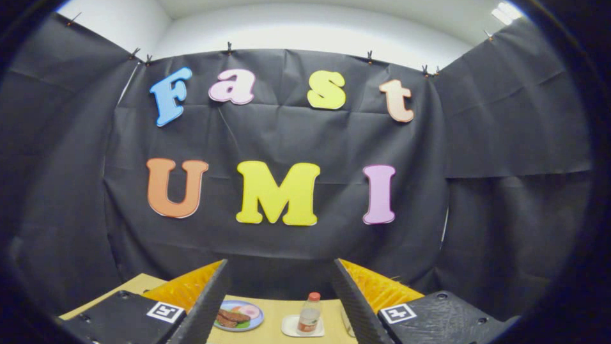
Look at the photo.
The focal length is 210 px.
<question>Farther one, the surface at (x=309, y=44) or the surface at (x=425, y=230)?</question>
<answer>That's the surface at (x=309, y=44).</answer>
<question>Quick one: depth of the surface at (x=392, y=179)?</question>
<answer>It's 0.875 m away.</answer>
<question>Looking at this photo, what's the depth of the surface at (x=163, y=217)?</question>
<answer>Maybe 0.764 m.</answer>
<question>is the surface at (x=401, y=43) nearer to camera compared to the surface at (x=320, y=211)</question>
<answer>Nope</answer>
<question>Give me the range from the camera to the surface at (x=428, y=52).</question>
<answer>Its depth is about 1.048 m.</answer>
